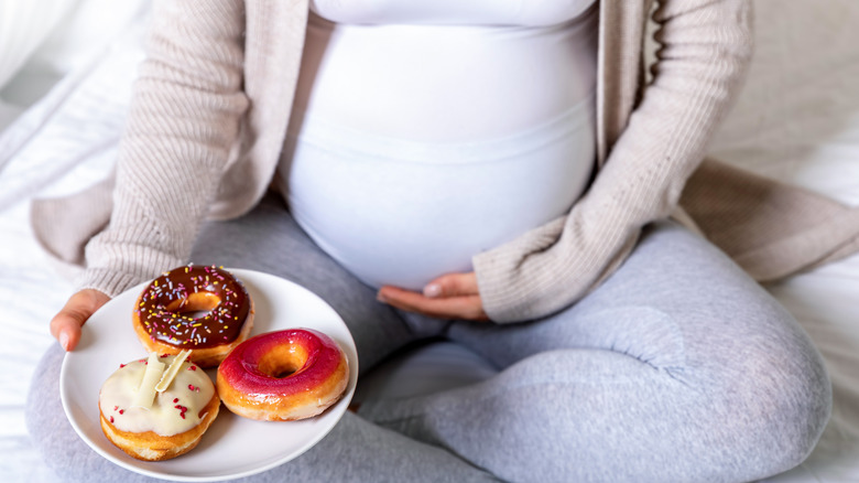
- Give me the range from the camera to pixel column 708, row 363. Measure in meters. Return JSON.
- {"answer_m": 0.836}
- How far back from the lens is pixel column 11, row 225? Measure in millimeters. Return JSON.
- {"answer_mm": 1140}
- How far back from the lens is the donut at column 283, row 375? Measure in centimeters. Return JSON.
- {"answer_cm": 77.3}
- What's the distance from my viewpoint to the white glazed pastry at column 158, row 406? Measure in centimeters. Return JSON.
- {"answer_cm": 69.8}
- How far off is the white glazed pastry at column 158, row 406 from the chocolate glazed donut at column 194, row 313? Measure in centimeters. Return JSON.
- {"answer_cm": 11.2}
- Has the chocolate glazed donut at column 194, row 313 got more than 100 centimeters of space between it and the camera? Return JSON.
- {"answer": false}
